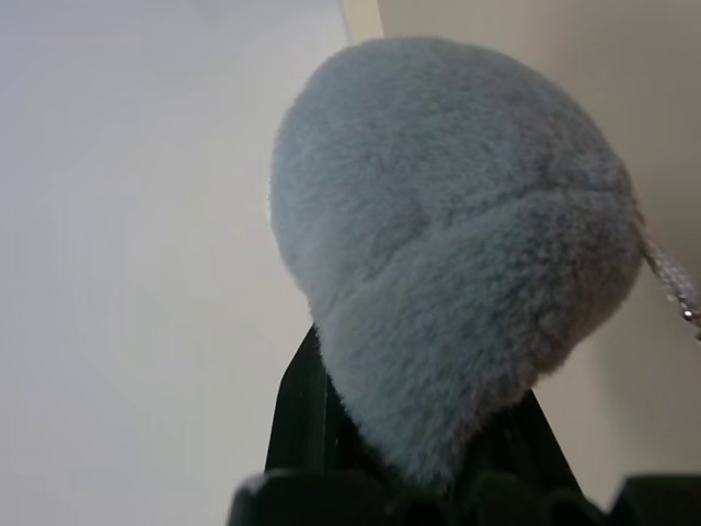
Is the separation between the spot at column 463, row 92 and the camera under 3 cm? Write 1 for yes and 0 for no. 0
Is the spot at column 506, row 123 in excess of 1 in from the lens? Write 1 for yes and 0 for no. 1
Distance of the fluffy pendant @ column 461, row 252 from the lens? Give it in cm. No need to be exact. 6 cm
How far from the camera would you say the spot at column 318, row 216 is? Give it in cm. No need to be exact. 6 cm
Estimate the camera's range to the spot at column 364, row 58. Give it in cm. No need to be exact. 7 cm
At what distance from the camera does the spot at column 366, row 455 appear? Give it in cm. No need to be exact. 6 cm
